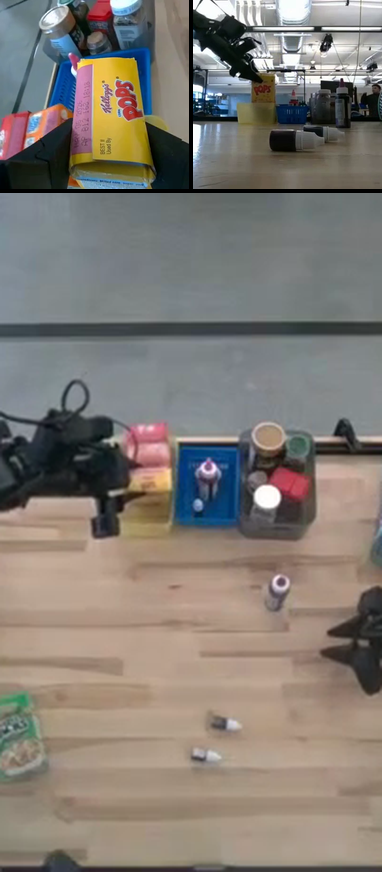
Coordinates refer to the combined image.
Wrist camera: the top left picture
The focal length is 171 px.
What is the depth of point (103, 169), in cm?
7.9
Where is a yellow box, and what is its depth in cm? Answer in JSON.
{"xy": [109, 118], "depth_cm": 8.5}
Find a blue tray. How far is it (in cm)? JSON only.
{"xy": [58, 84], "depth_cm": 28.9}
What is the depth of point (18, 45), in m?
2.233
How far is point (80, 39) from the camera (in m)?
0.307
